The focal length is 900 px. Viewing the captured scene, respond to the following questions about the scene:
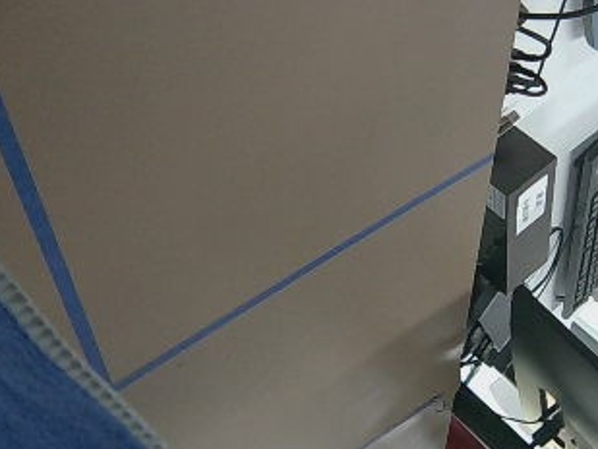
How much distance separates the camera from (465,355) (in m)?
1.252

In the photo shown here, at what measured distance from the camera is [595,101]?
112.0 cm

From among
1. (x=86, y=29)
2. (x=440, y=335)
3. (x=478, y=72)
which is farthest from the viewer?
(x=440, y=335)

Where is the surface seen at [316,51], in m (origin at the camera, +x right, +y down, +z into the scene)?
(0.012, -0.113, 0.587)

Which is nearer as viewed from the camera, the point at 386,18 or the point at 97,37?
the point at 97,37

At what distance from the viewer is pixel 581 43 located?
1003 mm

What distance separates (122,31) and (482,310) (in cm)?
81.2

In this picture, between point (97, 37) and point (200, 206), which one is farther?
point (200, 206)

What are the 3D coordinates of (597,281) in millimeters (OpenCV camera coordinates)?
(520, 100, 1532)

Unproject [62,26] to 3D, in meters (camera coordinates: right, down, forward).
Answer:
(-0.116, -0.099, 0.459)

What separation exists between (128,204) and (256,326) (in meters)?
0.219

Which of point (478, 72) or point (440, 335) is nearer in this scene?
point (478, 72)

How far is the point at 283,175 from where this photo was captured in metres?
0.647

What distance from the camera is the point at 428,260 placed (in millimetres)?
880

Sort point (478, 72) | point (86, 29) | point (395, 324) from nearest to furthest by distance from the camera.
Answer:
point (86, 29) < point (478, 72) < point (395, 324)

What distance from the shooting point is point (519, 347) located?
1.099 meters

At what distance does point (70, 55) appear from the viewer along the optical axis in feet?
1.552

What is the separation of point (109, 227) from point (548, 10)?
1.826 feet

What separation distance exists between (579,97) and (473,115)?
383 millimetres

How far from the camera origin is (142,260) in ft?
2.000

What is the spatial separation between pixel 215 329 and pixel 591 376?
1.509 ft

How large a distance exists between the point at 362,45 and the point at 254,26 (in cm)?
10.2

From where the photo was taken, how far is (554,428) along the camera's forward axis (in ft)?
3.894
